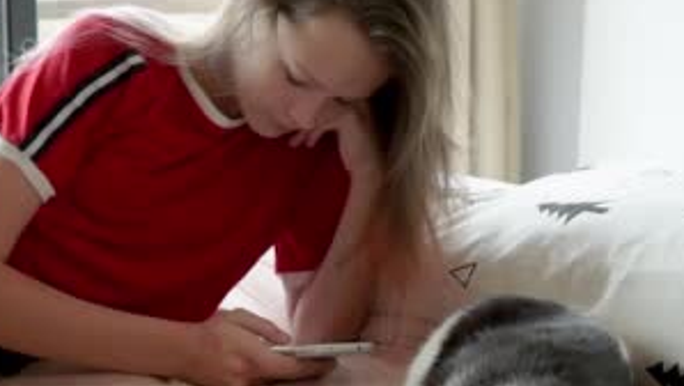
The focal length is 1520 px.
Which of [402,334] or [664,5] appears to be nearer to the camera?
[402,334]

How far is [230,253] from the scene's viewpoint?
77.5 inches

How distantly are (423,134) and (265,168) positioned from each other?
0.25 metres

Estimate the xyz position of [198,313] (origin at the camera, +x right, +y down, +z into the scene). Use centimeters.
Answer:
(-19, 16, 197)

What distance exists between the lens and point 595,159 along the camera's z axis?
109 inches

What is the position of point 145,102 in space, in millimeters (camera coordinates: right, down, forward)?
(-242, -111, 1881)

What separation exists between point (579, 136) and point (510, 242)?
959 millimetres

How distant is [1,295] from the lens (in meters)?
1.76

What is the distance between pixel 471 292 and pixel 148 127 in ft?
1.53

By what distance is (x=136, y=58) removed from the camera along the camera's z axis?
1879mm

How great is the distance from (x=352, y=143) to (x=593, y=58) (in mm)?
948

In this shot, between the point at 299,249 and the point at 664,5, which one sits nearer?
the point at 299,249

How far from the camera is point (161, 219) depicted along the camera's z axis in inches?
75.6

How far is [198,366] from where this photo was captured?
1.82 meters

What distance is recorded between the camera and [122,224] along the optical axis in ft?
6.25

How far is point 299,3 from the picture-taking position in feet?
5.75

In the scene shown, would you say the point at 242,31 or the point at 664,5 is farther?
the point at 664,5

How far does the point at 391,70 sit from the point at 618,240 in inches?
14.3

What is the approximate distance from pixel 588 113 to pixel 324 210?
34.7 inches

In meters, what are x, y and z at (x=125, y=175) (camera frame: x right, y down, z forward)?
(-0.27, -0.02, 1.89)

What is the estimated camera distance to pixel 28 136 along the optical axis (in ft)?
5.87
